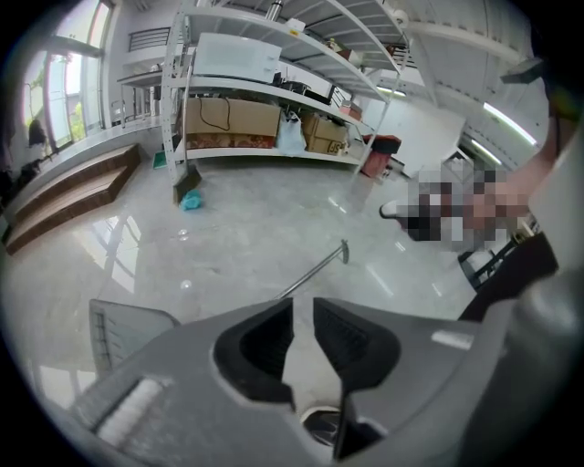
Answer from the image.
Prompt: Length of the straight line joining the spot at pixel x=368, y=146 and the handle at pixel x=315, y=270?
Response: 174.6 centimetres

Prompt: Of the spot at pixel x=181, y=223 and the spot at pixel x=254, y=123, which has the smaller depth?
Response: the spot at pixel x=181, y=223

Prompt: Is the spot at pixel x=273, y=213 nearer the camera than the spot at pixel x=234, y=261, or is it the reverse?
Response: the spot at pixel x=234, y=261

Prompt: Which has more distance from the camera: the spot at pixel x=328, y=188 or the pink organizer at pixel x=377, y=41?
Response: I can't find the pink organizer in this picture.

